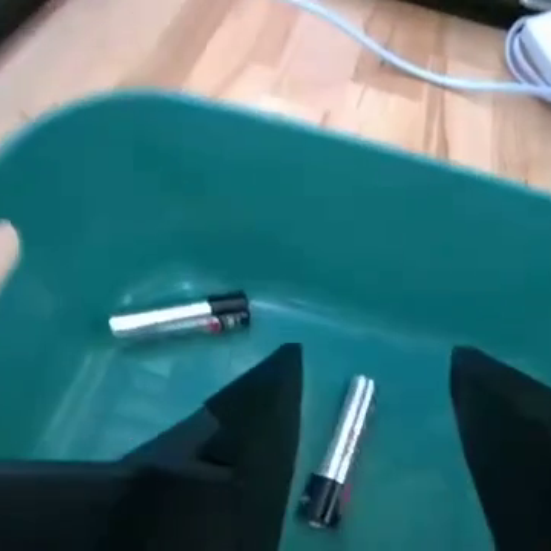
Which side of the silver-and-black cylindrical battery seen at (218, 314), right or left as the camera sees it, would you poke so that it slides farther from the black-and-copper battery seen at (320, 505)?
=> Right.
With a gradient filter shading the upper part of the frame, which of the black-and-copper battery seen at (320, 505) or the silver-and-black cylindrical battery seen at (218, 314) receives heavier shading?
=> The silver-and-black cylindrical battery.
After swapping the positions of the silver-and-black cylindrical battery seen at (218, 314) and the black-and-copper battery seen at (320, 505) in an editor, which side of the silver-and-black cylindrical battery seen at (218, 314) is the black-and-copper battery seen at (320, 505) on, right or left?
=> Left.
